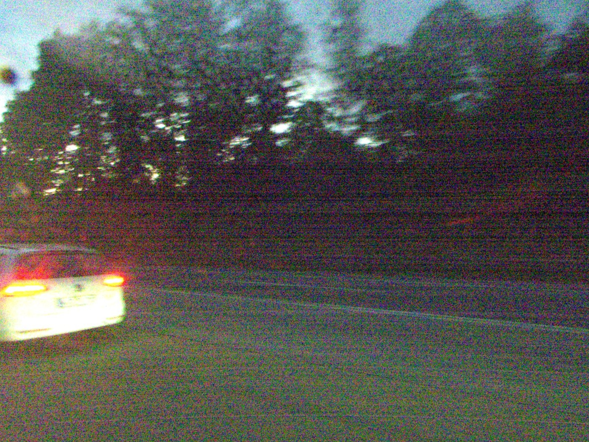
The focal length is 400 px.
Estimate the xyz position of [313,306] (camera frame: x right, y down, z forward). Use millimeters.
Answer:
(446, 1940, 9265)

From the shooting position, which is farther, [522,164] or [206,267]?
[522,164]

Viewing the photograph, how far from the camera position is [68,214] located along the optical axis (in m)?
44.6

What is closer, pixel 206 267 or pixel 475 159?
pixel 206 267

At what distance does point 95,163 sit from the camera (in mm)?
46399

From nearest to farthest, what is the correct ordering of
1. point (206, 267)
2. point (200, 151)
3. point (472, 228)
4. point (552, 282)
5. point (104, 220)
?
1. point (552, 282)
2. point (472, 228)
3. point (206, 267)
4. point (200, 151)
5. point (104, 220)

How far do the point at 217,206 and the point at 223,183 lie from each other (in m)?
4.72

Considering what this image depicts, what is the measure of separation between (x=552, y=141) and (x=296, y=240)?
57.1 feet

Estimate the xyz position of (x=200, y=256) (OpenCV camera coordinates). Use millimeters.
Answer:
(-5992, 2184, 25576)

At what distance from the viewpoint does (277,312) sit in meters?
8.47

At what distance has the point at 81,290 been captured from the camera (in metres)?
4.45

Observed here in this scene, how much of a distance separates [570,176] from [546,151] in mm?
4524

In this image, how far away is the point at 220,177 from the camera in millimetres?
44986

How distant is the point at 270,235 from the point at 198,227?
893cm

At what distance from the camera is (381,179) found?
1358 inches

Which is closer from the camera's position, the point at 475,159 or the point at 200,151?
the point at 475,159

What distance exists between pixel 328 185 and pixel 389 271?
2022cm

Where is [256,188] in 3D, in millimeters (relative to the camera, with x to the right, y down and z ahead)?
(-4192, -3405, 44346)

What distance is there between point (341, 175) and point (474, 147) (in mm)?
11536

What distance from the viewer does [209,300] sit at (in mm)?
10277

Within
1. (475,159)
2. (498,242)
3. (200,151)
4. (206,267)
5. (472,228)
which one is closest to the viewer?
(498,242)

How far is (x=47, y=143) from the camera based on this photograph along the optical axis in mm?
51950

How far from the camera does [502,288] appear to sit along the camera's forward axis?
13.0 m
